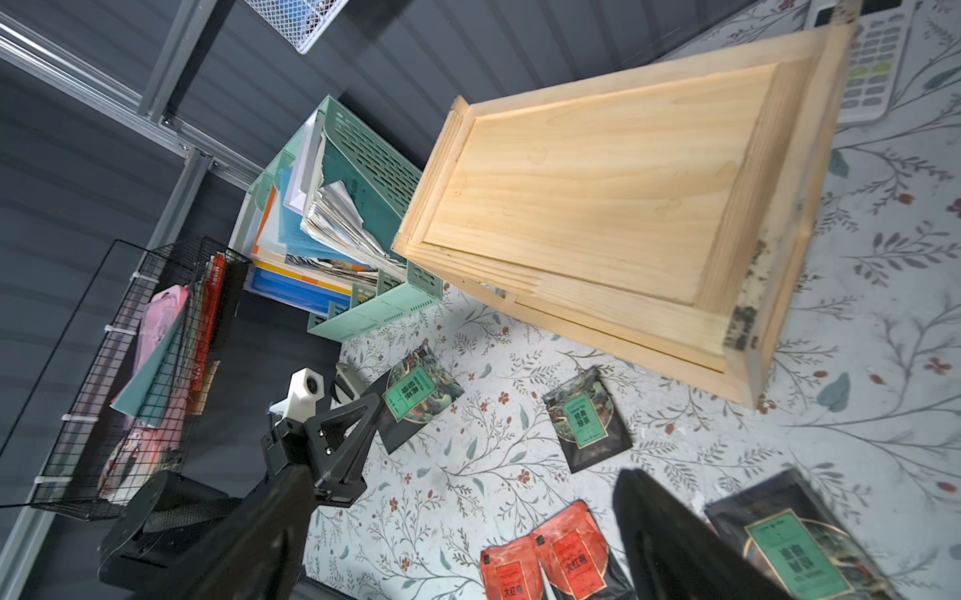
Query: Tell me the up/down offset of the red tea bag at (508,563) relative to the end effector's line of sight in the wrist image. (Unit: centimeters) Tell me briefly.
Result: Around 35.9 cm down, I think.
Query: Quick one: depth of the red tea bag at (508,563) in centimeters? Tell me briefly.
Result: Depth: 39.9 cm.
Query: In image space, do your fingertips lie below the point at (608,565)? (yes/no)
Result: No.
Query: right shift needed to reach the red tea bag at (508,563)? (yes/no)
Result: yes
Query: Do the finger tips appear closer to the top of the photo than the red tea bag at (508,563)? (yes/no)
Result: Yes.
